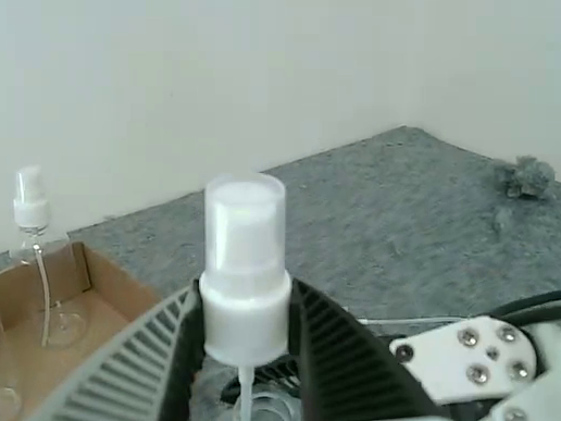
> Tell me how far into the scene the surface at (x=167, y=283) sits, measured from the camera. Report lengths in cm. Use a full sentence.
The camera is separated from the surface at (x=167, y=283) by 46.7 cm.
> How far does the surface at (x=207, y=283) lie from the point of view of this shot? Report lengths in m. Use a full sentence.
In camera coordinates, the surface at (x=207, y=283) has a depth of 0.123 m.
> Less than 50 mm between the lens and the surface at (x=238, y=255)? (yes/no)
No
